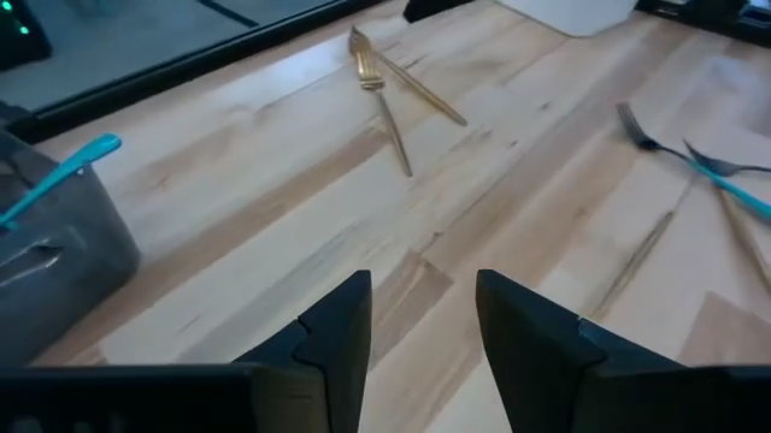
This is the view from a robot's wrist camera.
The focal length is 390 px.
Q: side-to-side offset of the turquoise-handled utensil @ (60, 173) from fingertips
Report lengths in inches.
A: About 7.5 in to the left, I think.
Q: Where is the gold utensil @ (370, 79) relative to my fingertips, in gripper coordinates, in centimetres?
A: Go 3.2 cm to the left, 5.5 cm up and 36.2 cm forward.
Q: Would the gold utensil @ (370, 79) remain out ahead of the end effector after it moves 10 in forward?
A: yep
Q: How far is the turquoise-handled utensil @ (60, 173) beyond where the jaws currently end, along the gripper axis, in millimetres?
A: Looks like 111 mm.
